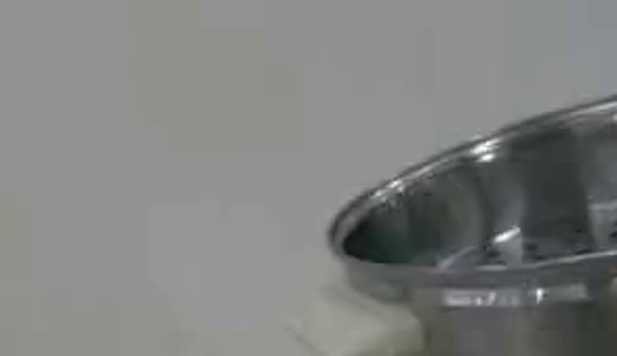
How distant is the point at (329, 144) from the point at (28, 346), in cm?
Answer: 37.6 centimeters
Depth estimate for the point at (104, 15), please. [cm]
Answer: 66.2 centimeters
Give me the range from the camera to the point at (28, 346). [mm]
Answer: 682 millimeters
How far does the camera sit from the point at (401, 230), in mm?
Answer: 482 millimeters
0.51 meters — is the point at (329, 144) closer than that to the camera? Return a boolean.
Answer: false
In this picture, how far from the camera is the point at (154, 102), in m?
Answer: 0.679 meters
